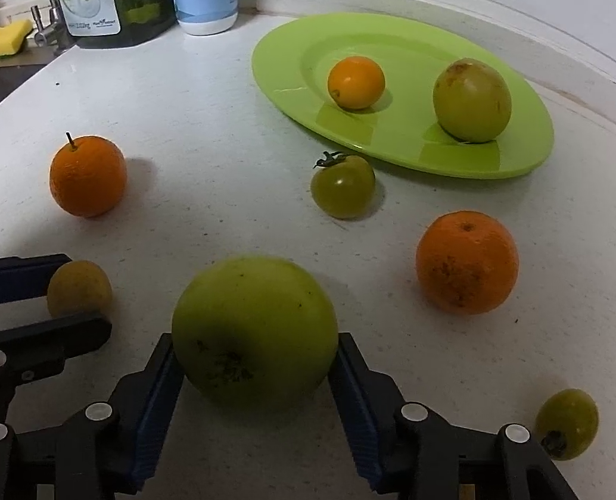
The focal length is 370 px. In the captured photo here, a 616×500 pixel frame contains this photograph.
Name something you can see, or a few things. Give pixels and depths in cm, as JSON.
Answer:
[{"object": "large green apple", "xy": [255, 322], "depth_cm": 9.0}]

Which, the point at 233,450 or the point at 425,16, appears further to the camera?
the point at 425,16

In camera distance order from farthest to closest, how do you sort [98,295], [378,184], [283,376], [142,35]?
[142,35] → [378,184] → [98,295] → [283,376]

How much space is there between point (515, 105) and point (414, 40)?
0.360 ft

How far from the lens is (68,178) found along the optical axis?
0.138 metres

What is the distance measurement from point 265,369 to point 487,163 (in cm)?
15.8

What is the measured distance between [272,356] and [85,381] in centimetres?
8.4

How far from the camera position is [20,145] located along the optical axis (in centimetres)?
19.5

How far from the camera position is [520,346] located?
0.458 ft

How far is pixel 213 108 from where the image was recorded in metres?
0.219

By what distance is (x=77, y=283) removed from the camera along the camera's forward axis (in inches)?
4.53

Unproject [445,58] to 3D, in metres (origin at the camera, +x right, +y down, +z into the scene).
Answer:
(0.124, -0.161, 0.270)

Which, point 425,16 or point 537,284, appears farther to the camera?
point 425,16

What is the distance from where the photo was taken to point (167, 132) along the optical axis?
203 millimetres

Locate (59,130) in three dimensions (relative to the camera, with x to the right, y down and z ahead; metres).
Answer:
(-0.171, -0.084, 0.204)

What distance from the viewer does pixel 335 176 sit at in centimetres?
15.5

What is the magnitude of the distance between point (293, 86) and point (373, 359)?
0.544 feet

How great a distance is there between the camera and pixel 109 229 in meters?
0.159
